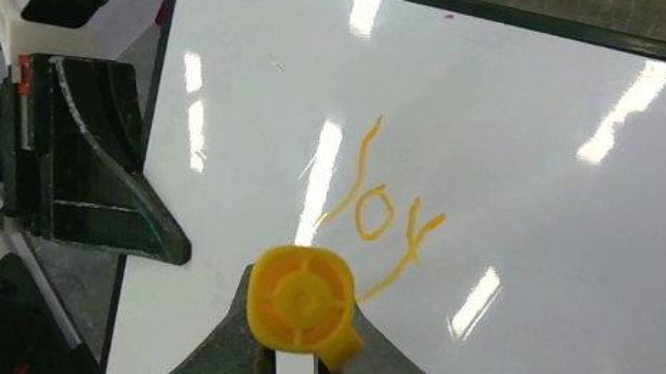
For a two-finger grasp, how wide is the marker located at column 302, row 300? I'd put it at 16 millimeters.
